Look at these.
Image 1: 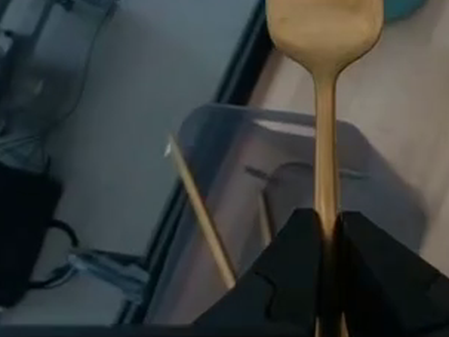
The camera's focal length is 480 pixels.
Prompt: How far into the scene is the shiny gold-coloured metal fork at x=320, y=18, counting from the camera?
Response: About 10.5cm

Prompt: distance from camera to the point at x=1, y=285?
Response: About 207.8cm

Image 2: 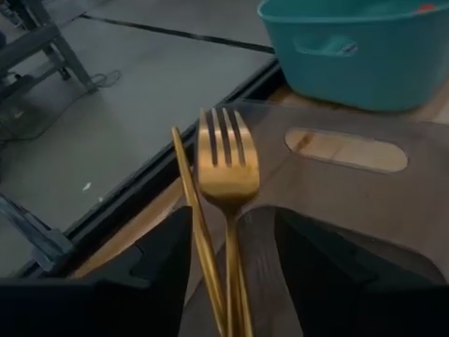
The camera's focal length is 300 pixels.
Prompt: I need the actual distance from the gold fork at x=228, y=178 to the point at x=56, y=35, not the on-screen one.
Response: About 239.6cm

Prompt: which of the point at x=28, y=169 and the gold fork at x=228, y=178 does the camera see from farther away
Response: The point at x=28, y=169

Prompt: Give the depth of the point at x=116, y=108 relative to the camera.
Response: About 204.1cm

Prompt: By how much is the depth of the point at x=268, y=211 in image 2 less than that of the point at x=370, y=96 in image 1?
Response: 9.1cm

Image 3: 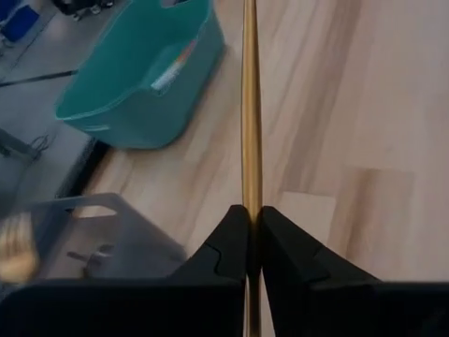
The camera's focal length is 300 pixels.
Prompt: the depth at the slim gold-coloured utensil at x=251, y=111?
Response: About 10.8cm

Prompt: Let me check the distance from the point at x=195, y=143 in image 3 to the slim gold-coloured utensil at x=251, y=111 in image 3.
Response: About 21.1cm

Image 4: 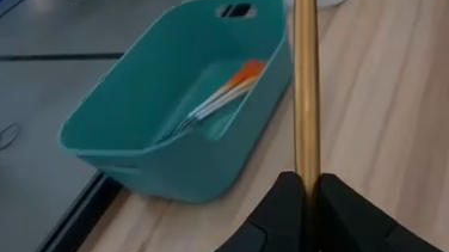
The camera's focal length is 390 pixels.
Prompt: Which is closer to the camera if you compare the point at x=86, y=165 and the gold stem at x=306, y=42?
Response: The gold stem at x=306, y=42

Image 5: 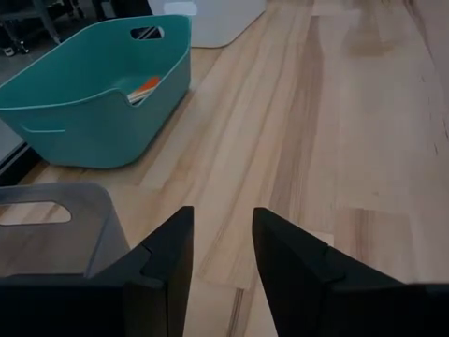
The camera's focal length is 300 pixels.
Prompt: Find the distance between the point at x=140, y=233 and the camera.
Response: About 22.4cm

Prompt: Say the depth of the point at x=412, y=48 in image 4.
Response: About 33.5cm

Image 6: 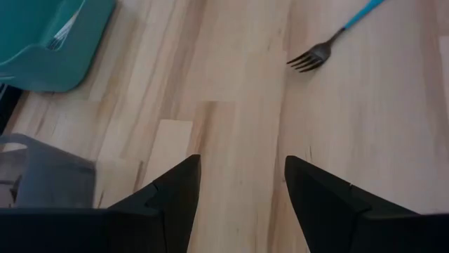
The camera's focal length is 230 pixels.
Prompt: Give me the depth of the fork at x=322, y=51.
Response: About 23.7cm

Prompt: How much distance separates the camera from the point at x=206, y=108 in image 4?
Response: About 37.2cm

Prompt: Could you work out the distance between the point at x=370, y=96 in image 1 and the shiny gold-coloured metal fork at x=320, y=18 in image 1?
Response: About 20.7cm

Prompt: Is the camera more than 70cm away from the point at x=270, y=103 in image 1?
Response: Nope

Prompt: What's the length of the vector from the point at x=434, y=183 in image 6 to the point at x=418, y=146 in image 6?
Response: About 3.1cm

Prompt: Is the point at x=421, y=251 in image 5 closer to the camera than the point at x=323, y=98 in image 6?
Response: Yep

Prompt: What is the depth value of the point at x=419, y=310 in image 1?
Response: About 6.0cm

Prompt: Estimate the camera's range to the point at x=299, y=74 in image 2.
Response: About 25.6cm

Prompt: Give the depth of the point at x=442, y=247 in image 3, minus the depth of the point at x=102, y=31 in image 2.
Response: -314.5cm

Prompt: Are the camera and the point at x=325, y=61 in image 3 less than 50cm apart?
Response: Yep

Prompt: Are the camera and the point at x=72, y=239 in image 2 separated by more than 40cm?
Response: Nope

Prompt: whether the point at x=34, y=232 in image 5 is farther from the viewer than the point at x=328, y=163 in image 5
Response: Nope

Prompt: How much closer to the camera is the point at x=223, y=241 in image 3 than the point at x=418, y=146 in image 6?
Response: 11.4cm

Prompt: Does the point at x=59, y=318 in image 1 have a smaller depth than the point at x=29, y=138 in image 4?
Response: Yep

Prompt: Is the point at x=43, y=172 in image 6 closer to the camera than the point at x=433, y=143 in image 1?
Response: Yep

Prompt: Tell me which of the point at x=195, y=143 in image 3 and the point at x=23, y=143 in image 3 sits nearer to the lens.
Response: The point at x=195, y=143 in image 3

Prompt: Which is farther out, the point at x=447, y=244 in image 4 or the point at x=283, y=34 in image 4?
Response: The point at x=283, y=34 in image 4

